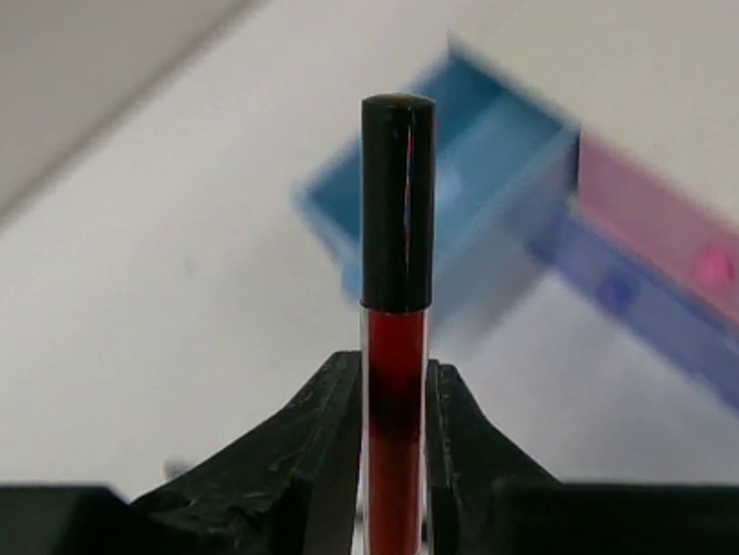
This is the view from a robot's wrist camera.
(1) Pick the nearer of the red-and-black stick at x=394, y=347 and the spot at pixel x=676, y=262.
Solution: red-and-black stick at x=394, y=347
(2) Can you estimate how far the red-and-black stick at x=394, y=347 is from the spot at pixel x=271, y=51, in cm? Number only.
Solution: 46
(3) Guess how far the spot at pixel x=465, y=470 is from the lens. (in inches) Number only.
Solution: 3
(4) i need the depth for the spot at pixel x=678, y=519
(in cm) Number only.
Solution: 3
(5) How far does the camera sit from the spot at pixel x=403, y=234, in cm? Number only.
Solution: 13
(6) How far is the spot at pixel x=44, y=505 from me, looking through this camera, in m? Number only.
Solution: 0.03
